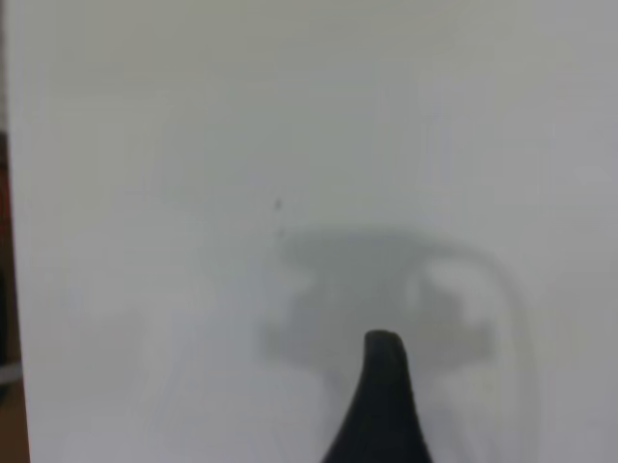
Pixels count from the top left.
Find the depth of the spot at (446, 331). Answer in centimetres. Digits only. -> 43.0
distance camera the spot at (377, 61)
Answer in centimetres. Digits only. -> 44.9
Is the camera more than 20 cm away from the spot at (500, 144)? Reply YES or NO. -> YES
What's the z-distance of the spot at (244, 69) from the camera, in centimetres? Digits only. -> 46.6
